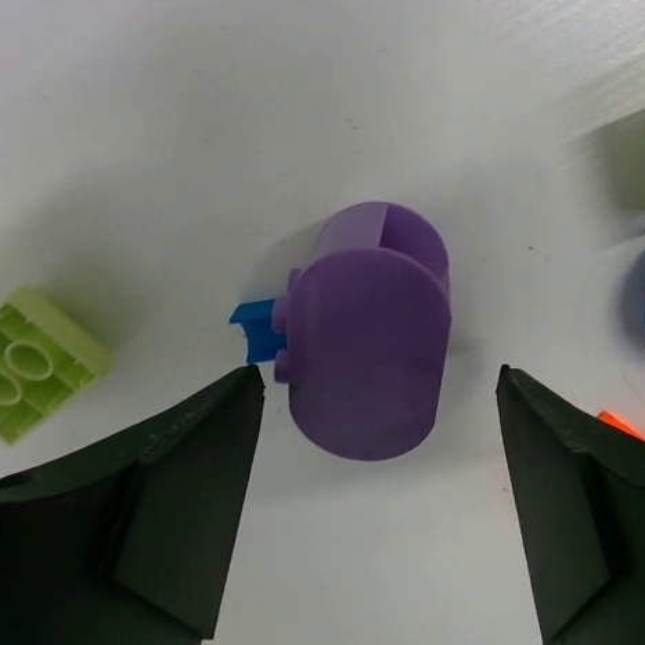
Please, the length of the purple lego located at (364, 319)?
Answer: 6.8 centimetres.
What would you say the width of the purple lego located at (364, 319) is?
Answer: 4.4 centimetres.
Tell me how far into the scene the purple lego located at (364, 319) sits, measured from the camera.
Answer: 12.7 centimetres.
